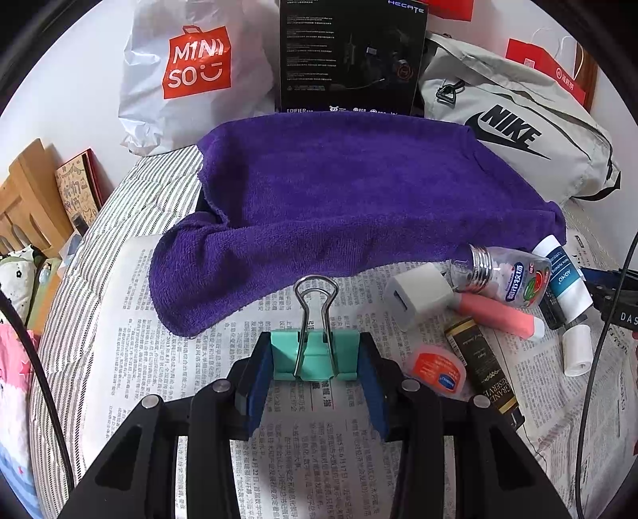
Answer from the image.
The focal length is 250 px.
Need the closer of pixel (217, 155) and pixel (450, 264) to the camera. pixel (450, 264)
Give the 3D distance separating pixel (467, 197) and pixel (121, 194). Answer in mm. 396mm
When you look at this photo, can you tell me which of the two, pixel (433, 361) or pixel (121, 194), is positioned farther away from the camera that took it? pixel (121, 194)
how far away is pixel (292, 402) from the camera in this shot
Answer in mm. 108mm
